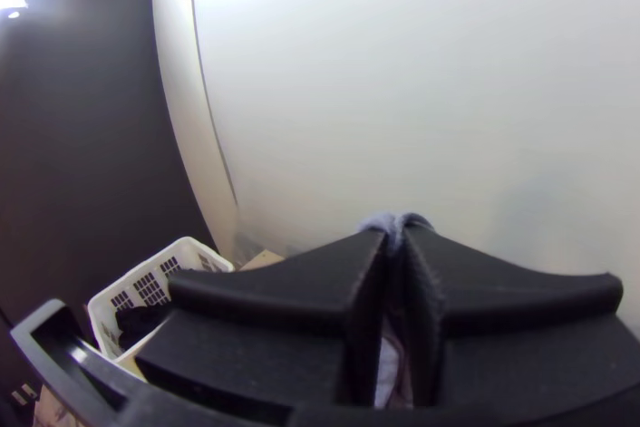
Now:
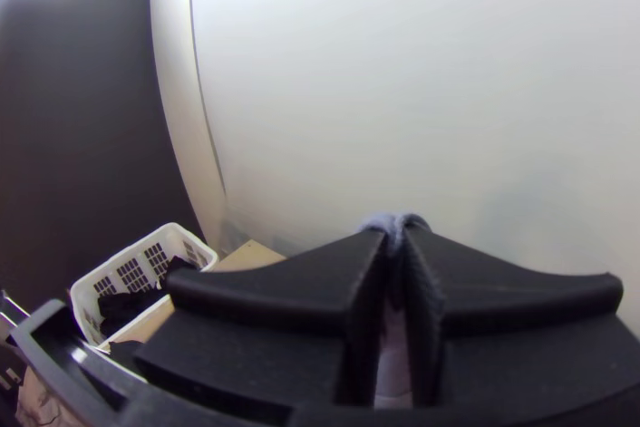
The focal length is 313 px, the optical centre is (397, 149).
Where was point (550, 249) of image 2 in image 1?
[555, 246]
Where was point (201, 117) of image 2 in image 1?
[211, 132]
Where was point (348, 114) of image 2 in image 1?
[354, 125]
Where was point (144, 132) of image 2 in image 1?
[154, 149]
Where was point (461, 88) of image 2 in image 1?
[461, 94]
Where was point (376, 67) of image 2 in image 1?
[379, 78]
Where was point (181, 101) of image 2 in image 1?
[190, 118]
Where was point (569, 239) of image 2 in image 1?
[573, 235]
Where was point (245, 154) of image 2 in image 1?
[255, 167]
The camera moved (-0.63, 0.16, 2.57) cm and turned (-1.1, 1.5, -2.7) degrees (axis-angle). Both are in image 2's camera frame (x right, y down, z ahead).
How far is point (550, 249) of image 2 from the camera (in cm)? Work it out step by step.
Match in image 1: (555, 246)
Lens distortion: too large to triangulate
Depth by eye ≈ 55.8 cm
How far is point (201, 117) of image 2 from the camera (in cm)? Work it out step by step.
Match in image 1: (211, 132)
Lens distortion: too large to triangulate
Depth by eye ≈ 104.1 cm
